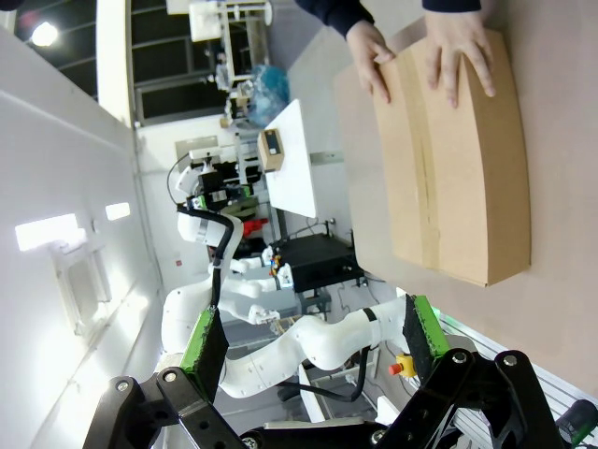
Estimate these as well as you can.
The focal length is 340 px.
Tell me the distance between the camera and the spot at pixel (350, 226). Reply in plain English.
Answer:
Around 3.08 meters.
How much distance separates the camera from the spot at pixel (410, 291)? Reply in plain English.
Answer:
Approximately 0.79 meters.
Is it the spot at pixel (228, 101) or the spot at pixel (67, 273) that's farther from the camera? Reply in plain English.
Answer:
The spot at pixel (228, 101) is further.
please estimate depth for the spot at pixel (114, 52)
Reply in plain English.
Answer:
Its depth is about 4.37 meters.
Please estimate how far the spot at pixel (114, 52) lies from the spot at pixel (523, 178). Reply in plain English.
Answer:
That's roughly 5.85 meters.
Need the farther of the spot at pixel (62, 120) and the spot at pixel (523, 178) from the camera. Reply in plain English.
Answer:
The spot at pixel (62, 120) is the farther one.
